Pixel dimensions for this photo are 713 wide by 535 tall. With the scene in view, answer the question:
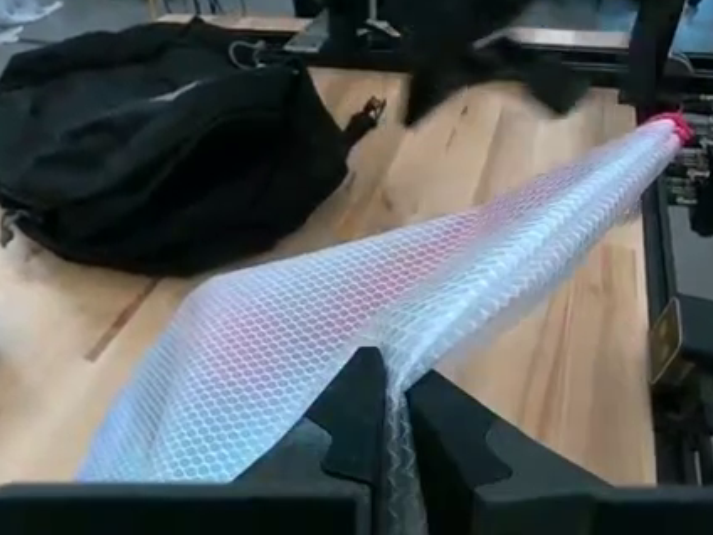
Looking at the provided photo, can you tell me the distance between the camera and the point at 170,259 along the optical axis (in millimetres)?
430

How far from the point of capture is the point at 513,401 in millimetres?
340

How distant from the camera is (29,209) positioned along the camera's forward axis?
426mm

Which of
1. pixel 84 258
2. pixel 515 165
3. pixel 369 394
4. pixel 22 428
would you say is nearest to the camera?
pixel 369 394

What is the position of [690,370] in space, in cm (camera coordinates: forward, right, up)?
(30.6, 18.6, -5.8)

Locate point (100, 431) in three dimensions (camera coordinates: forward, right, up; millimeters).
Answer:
(324, -157, -100)

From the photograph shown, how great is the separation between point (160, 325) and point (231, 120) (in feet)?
0.526

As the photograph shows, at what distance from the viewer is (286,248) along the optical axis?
1.518 ft

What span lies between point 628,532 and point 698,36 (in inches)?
147.23

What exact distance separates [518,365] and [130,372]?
264 mm

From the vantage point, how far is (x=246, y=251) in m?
0.446

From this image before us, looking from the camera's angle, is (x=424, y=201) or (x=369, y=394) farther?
(x=424, y=201)

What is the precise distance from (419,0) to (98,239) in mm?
285

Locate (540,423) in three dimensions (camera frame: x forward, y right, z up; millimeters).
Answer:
(328, 110, -93)

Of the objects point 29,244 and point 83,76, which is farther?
point 83,76

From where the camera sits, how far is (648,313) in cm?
39.3

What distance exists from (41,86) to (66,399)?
0.410m

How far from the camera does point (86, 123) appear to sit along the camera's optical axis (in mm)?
414

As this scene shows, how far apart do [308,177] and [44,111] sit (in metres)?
0.305

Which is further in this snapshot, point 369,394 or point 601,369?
point 601,369

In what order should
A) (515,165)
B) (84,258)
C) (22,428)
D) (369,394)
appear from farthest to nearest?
1. (515,165)
2. (84,258)
3. (22,428)
4. (369,394)

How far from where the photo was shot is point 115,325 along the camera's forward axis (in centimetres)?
40.4

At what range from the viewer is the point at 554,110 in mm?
341
